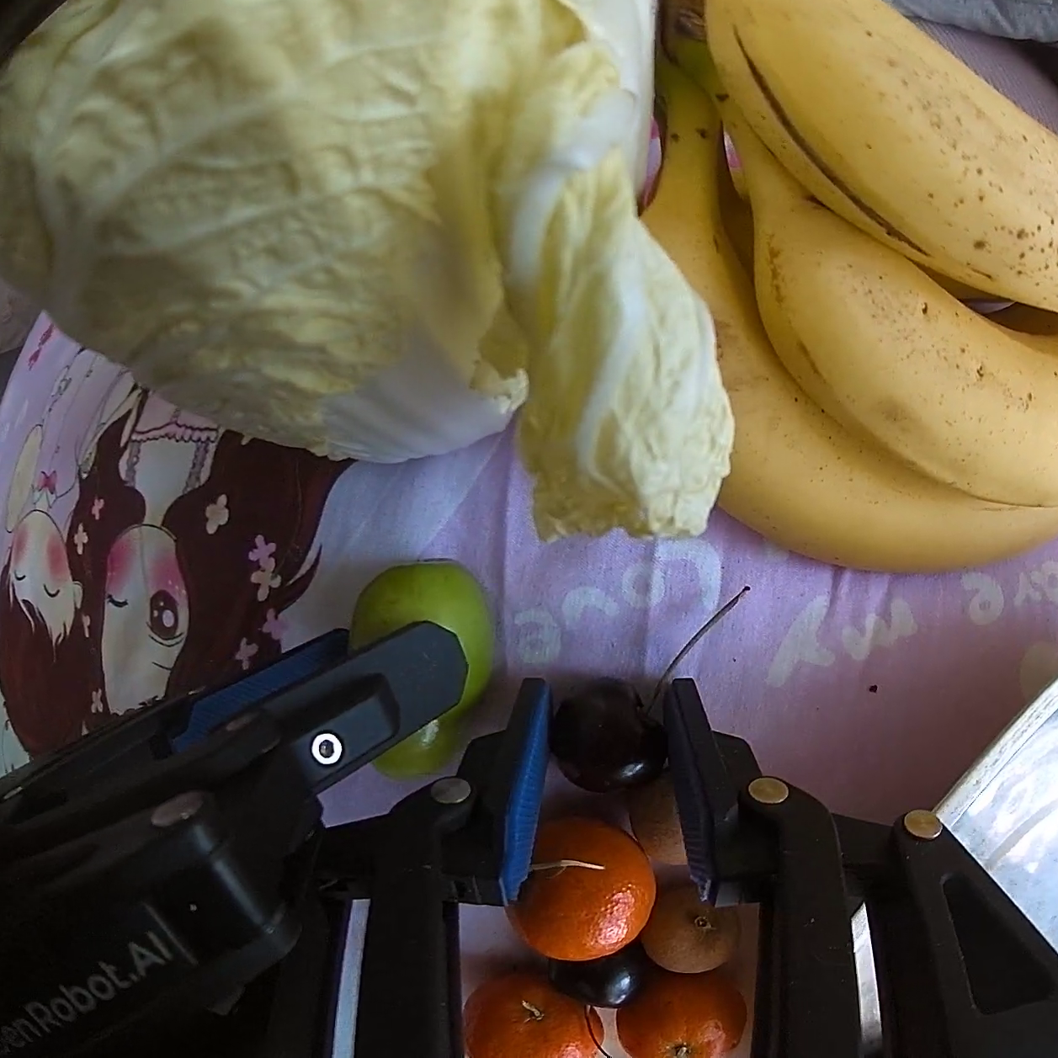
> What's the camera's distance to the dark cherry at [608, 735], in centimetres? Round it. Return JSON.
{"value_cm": 11}
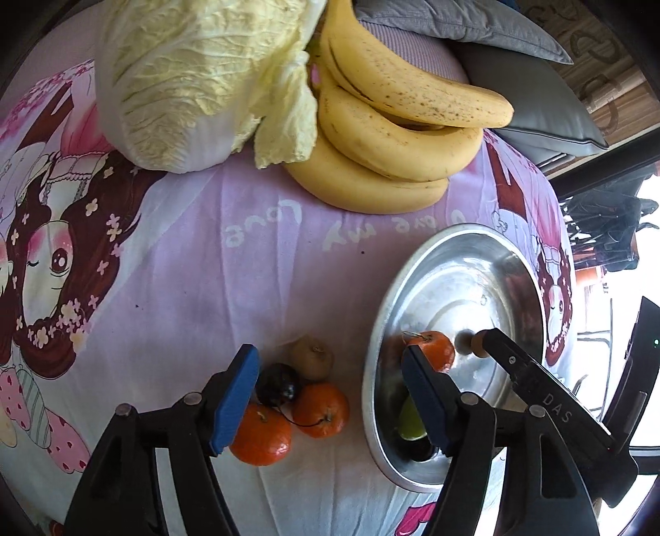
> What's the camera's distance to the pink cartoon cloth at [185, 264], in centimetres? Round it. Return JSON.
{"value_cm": 14}
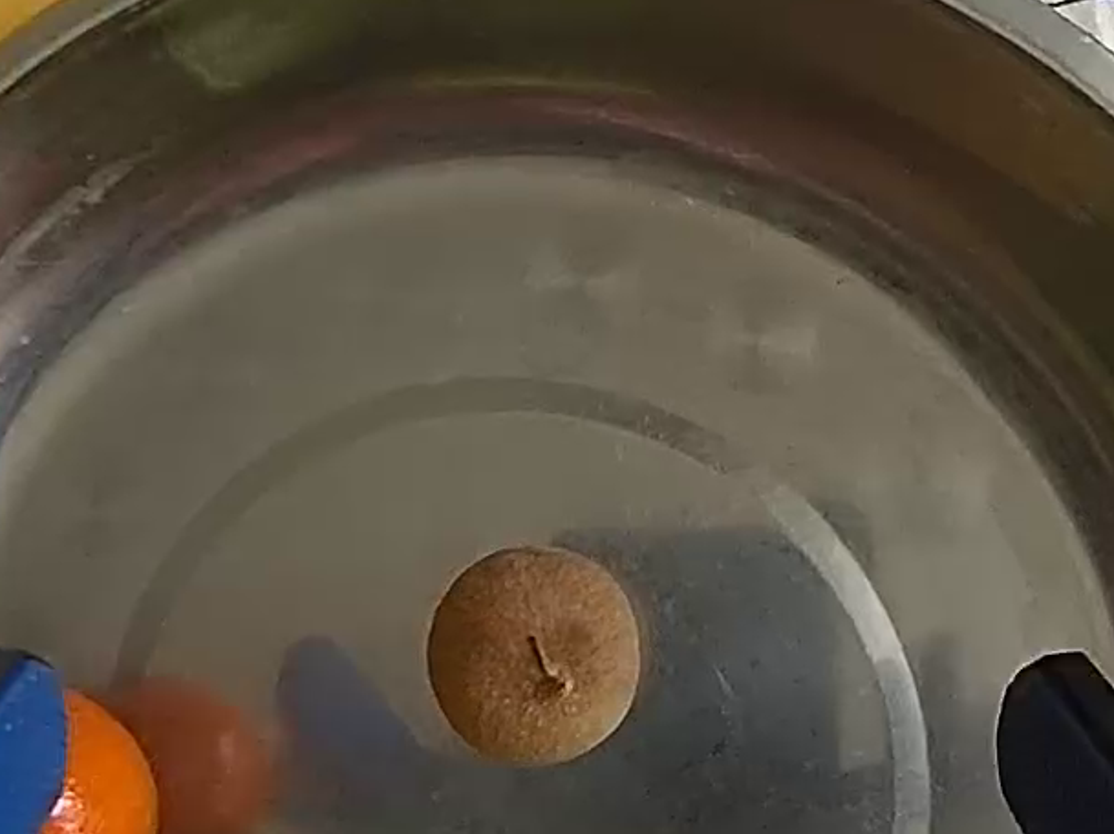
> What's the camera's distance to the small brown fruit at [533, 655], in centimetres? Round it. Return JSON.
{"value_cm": 12}
